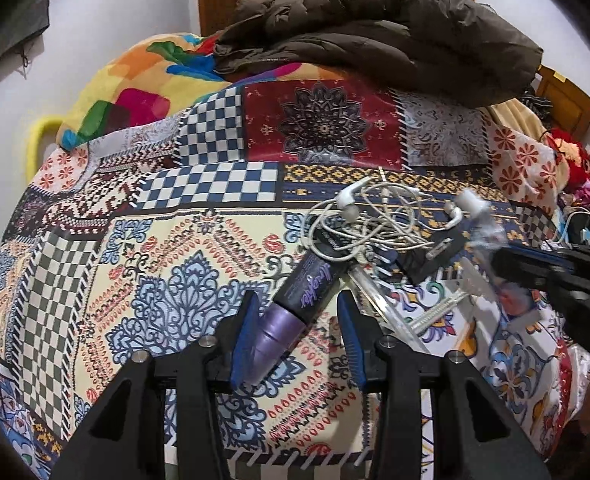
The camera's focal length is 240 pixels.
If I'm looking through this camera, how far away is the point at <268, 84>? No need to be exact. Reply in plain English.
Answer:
The distance between the camera and the point at <268, 84> comes out to 0.24 m.
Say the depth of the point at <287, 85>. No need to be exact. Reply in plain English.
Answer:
In this image, the depth of the point at <287, 85> is roughly 0.24 m.
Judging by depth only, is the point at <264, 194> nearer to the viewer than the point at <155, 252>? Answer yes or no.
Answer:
No.
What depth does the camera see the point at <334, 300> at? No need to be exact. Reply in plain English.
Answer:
The z-distance from the camera to the point at <334, 300> is 0.14 m.
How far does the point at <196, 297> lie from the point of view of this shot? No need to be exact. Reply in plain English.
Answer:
Looking through the camera, the point at <196, 297> is about 0.14 m away.
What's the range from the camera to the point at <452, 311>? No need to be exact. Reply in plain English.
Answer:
Measured from the camera, the point at <452, 311> is 0.13 m away.
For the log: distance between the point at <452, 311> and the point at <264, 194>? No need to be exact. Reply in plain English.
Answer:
The distance separating the point at <452, 311> and the point at <264, 194> is roughly 0.17 m.
